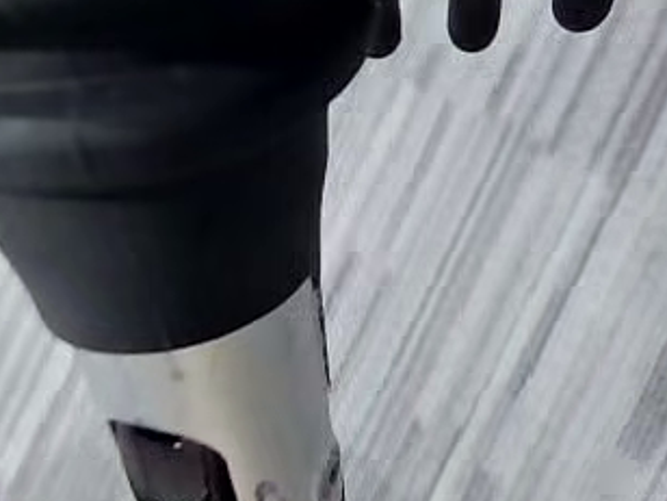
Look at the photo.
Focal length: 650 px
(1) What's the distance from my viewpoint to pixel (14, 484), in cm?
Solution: around 122.7 centimetres
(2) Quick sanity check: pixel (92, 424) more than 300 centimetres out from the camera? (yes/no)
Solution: no
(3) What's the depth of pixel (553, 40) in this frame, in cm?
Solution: around 60.7 centimetres
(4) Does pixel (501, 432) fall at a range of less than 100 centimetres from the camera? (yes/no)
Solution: yes
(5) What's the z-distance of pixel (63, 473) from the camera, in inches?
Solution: around 44.3 inches
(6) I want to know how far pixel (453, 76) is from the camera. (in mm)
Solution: around 686 millimetres
